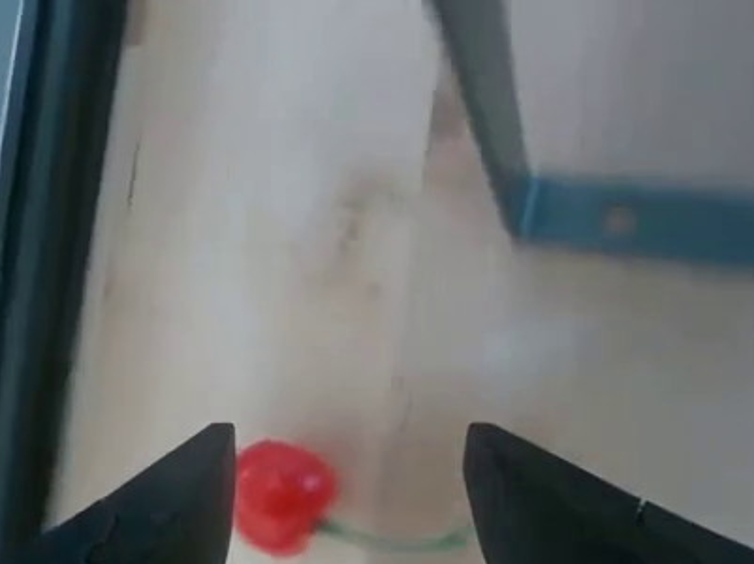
Measure the sideways offset of the small red cherry-like fruit seen at 286,495 from the jaws.
Answer:
14 millimeters to the left
in the cam frame, jaws up or down toward the small red cherry-like fruit seen at 286,495
[1] down
[2] up
Answer:
1
How far forward along the gripper's axis does the small red cherry-like fruit seen at 286,495 sit relative to the gripper's fingertips?
Answer:
18 millimeters
